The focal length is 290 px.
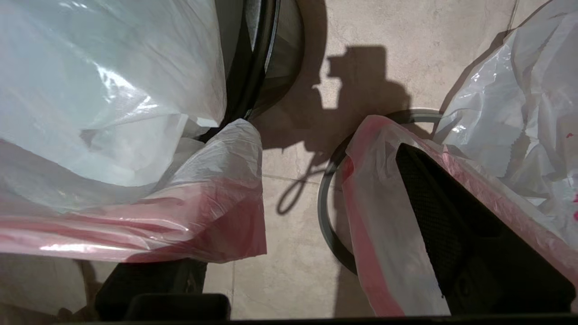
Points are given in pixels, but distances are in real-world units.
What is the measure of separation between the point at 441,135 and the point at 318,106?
16.4cm

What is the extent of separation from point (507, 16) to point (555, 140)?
0.158 m

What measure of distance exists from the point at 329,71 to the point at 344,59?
2.4cm

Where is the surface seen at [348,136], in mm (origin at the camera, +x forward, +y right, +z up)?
(403, 81, 35)

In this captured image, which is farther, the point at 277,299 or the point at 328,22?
the point at 277,299

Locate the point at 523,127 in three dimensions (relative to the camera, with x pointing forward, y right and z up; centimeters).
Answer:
(30.2, 24.3, 3.6)

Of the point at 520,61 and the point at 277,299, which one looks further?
the point at 277,299

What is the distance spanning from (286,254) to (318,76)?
272mm

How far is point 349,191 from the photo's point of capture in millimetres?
379

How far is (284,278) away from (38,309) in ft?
1.797

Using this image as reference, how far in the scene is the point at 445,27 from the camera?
13.93 inches

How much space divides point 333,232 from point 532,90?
290 mm

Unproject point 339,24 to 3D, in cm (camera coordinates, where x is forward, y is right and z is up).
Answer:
(37.4, 6.4, 17.7)

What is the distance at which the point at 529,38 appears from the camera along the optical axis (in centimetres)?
31.0

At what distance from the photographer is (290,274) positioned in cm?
46.8

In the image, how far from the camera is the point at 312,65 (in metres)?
0.395

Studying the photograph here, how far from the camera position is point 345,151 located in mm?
404

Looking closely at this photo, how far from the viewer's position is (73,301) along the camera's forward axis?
580 millimetres

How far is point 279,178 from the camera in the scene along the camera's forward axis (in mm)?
431

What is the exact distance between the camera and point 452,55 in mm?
362

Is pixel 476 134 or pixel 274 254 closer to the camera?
pixel 476 134
